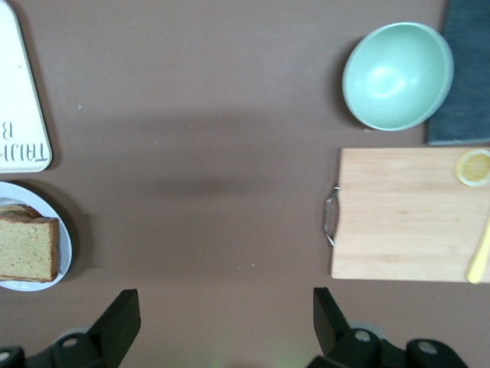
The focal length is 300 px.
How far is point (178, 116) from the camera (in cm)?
47.2
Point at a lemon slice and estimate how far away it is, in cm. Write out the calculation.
Pixel: (472, 170)
Opposite edges: (472, 150), (472, 185)
Apparent span = 185 − 150 = 35 px
Physical span ≈ 5.6 cm
Distance from the camera = focal length × physical span ÷ apparent span = 300 × 5.6 ÷ 35 = 48.0 cm
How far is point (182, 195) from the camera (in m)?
0.52
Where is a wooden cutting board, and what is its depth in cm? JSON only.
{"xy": [412, 222], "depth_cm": 49.0}
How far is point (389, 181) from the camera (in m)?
0.47
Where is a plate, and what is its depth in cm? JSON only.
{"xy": [12, 193], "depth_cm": 50.9}
